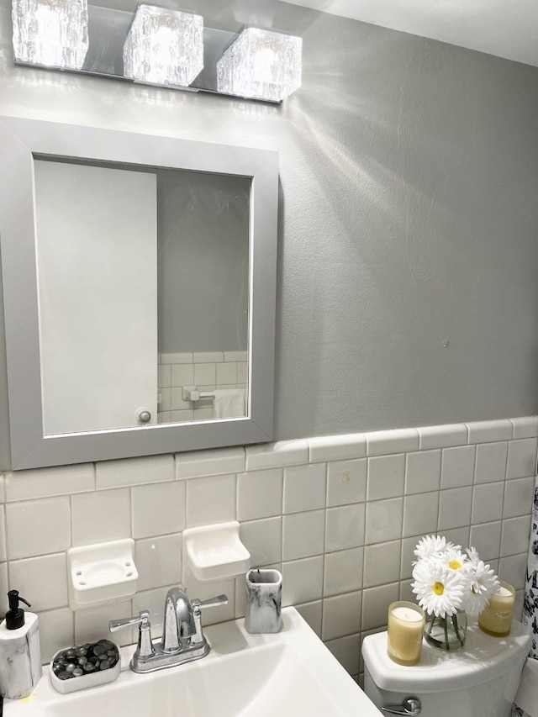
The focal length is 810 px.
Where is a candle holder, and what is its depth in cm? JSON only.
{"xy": [404, 632], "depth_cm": 152.1}
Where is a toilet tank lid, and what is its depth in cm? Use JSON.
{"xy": [446, 664], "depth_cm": 155.0}
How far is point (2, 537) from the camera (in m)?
1.390
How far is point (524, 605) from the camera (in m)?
1.890
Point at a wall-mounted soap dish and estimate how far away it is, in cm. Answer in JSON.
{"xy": [101, 573], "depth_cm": 142.6}
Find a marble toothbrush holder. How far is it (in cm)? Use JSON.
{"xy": [263, 601], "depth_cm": 152.6}
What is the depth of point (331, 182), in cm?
156.5
